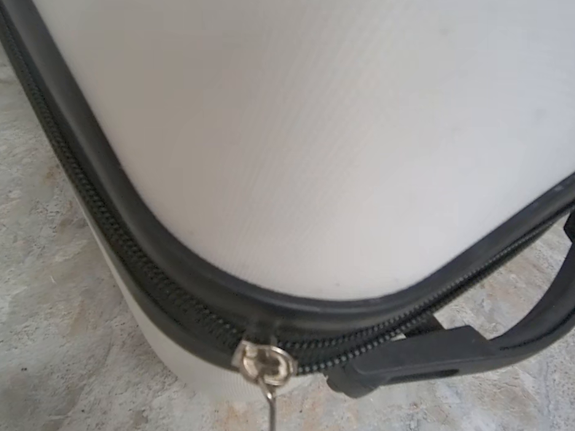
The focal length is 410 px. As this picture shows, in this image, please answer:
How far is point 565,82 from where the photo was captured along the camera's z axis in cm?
6.1

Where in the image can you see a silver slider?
(262, 360)

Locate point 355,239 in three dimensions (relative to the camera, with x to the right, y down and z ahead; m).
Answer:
(0.011, 0.004, 0.067)

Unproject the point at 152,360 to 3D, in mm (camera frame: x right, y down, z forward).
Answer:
(-63, 62, 185)

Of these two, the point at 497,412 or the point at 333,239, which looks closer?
the point at 333,239

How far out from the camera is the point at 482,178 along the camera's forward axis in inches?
2.59

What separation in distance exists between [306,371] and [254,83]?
55 millimetres

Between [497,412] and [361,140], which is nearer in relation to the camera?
[361,140]

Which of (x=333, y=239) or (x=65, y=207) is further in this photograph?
(x=65, y=207)

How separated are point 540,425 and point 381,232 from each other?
217 mm

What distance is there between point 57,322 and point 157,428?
65mm

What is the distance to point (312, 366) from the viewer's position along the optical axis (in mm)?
85

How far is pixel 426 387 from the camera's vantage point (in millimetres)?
214

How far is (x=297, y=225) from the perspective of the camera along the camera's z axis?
0.065 meters

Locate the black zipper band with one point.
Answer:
[74,139]

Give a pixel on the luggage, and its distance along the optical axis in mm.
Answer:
(329, 56), 52 mm

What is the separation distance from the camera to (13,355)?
6.76 inches

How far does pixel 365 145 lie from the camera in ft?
0.187

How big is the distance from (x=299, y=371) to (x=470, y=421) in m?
0.170

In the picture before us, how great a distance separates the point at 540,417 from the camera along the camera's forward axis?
0.731ft
